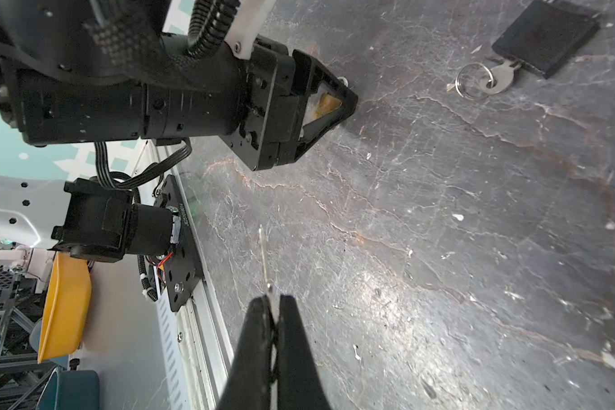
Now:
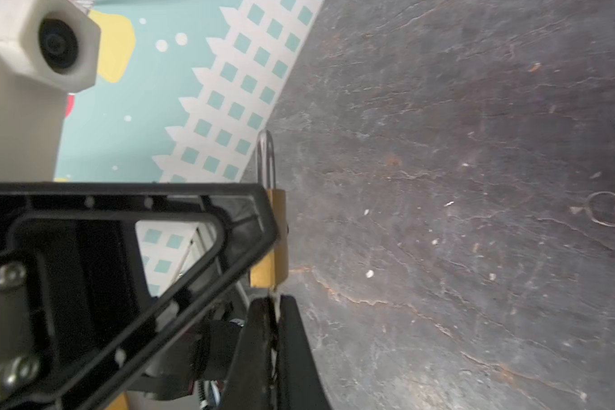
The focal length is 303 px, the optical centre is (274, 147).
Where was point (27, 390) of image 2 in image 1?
moved
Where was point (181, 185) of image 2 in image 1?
moved
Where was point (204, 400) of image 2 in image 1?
[142, 274]
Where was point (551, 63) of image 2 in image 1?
out of view
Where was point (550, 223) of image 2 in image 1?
[426, 102]
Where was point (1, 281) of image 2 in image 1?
moved
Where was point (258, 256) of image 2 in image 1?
moved
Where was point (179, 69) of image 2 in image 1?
out of view
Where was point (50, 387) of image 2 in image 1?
moved
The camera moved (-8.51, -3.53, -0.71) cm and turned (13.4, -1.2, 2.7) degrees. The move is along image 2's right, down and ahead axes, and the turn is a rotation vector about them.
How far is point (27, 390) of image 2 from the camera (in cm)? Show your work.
Match in image 1: it moved, so can't triangulate
Depth ~ 7.1 cm
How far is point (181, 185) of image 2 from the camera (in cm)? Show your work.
Match in image 1: it moved, so can't triangulate
Depth ~ 8.1 cm
